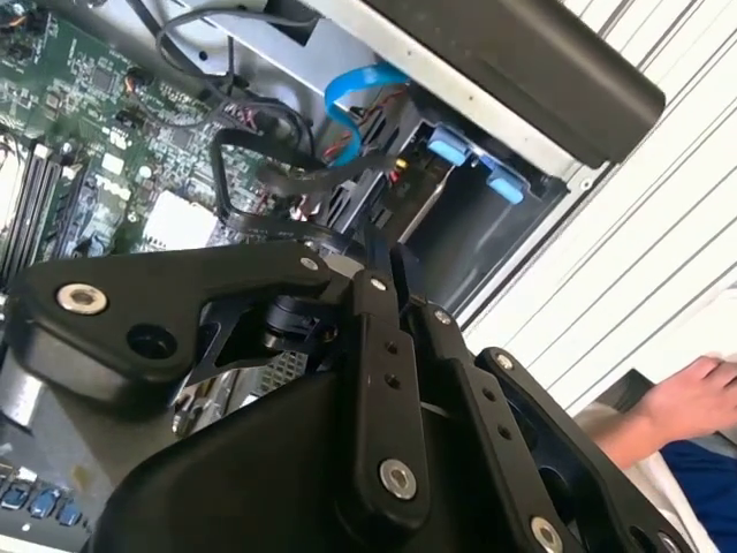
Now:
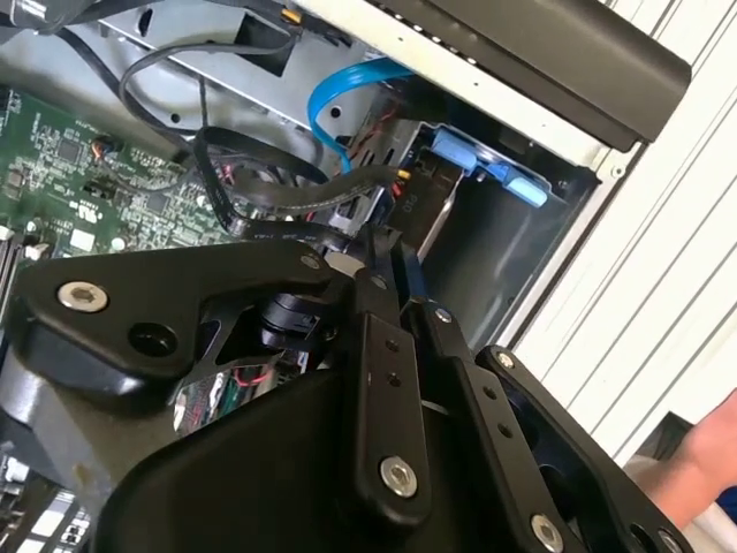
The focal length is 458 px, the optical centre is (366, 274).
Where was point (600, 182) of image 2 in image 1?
[569, 191]
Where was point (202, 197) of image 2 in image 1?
hidden
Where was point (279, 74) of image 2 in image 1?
[303, 44]
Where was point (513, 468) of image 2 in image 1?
on the gripper
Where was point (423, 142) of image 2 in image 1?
[422, 134]
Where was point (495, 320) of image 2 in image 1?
[469, 288]
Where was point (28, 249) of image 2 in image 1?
[65, 169]
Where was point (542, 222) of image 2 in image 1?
[520, 213]
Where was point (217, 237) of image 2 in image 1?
[235, 175]
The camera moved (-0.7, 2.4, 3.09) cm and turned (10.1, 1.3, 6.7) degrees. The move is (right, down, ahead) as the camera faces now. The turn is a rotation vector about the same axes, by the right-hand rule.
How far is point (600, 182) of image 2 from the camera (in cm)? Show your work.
Match in image 1: (569, 191)
Lens distortion: small
Corrected for the turn = (569, 191) rotated by (-10.1, -1.3, -6.7) degrees = (547, 251)
Shift in y = 251 - 182 = 69 px
Pixels from centre = 251 - 274 = -23 px
Depth = (focal length * move down - pixels from centre * move ahead) / shift = (458 * 2.4 - (-23) * 3.09) / 69 = (1099.2 - (-71.07)) / 69 = 1170.27 / 69 = 17.0 cm
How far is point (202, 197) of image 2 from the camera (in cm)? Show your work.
Match in image 1: hidden, so can't triangulate
Estimated depth: about 30.4 cm
